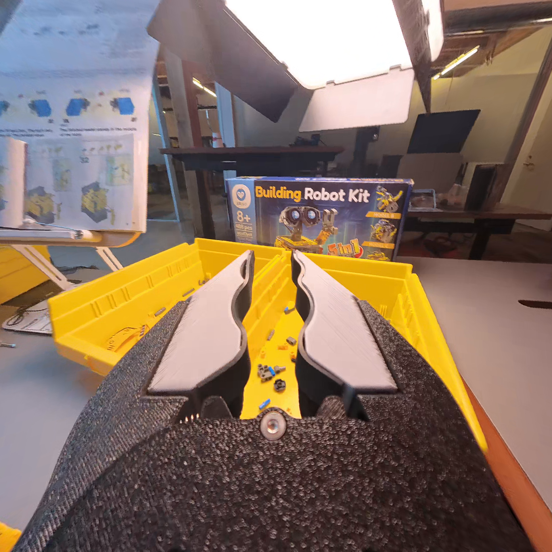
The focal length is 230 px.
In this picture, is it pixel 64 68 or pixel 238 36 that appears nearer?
pixel 238 36

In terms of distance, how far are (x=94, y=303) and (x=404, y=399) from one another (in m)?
0.40

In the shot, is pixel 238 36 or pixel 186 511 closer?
pixel 186 511

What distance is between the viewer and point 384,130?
7.757 ft

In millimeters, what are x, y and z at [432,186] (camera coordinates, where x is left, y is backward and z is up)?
(-1014, -1499, 578)

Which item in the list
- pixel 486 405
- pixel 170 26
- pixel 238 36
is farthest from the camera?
pixel 238 36

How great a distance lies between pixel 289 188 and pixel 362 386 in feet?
1.25

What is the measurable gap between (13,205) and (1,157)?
0.07 meters

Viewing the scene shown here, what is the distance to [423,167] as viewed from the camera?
144.8 cm

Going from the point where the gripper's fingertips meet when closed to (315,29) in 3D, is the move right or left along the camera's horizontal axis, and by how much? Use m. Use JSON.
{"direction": "right", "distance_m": 0.048}

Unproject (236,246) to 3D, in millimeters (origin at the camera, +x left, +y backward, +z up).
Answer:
(81, -475, 61)

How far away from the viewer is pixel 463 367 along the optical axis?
233mm

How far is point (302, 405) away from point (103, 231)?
0.35 m

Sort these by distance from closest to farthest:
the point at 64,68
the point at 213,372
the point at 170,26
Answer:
the point at 213,372 < the point at 170,26 < the point at 64,68

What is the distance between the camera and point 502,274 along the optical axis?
41.9 centimetres

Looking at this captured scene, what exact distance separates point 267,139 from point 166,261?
3537 mm

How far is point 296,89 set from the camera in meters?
0.40

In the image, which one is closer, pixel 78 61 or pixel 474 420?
pixel 474 420

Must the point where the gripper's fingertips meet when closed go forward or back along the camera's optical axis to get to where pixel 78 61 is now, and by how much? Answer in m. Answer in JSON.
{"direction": "forward", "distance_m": 0.192}

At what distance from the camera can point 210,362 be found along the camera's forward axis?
0.229 ft

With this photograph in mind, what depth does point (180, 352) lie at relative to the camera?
73 millimetres

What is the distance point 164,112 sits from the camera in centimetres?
345.2

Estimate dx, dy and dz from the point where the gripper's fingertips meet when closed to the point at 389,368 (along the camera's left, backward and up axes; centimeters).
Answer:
(-3.3, 8.5, -4.2)

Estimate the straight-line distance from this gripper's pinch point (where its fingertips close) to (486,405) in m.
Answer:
0.22

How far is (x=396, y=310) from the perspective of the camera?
372mm

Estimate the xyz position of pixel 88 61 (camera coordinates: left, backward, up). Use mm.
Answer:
(276, -342, 317)

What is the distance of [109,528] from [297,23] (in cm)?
42.6
